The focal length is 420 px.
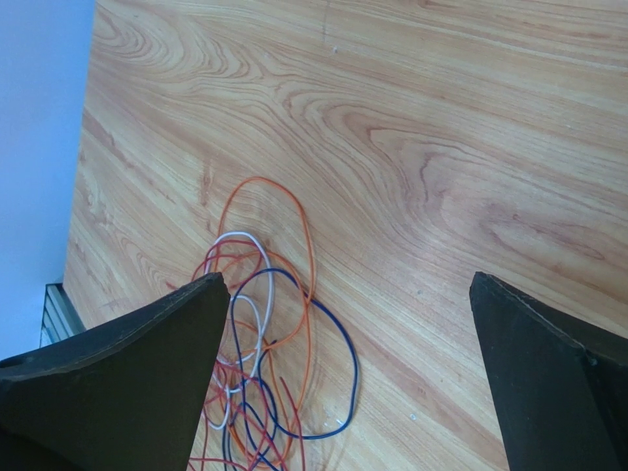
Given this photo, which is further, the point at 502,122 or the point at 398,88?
the point at 398,88

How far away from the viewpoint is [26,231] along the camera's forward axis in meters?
0.641

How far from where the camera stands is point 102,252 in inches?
20.80

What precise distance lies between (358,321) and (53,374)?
7.21 inches

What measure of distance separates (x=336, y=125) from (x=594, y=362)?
199 mm

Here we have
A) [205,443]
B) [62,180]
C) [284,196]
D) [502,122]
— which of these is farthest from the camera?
[62,180]

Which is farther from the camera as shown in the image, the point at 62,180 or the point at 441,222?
the point at 62,180

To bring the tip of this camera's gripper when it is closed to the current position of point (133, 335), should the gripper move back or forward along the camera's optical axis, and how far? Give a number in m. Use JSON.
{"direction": "back", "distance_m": 0.055}

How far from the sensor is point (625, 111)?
14.2cm

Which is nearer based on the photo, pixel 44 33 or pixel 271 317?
pixel 271 317

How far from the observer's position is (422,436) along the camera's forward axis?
20.8cm

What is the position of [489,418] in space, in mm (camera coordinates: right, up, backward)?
(79, -82, -183)

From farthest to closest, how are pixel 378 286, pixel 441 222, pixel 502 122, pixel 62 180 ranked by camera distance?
pixel 62 180 > pixel 378 286 > pixel 441 222 > pixel 502 122

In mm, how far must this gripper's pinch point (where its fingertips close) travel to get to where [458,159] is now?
86

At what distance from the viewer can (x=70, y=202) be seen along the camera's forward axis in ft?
2.118

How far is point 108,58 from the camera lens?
0.496 metres

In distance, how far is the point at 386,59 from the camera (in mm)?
218

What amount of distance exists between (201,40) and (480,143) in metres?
0.265

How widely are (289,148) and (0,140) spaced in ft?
1.606

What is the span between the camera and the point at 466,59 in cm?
18.6

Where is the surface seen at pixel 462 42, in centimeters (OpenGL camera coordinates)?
(6.8, 8.8, -18.6)

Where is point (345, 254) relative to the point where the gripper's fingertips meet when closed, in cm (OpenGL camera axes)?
(0.7, 0.6, -9.4)

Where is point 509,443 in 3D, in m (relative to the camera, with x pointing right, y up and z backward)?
(0.053, -0.056, -0.109)

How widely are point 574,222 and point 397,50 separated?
12.2cm

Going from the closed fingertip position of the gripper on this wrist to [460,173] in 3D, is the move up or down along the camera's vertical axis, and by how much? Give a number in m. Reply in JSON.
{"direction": "up", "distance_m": 0.045}

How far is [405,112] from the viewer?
0.688 feet
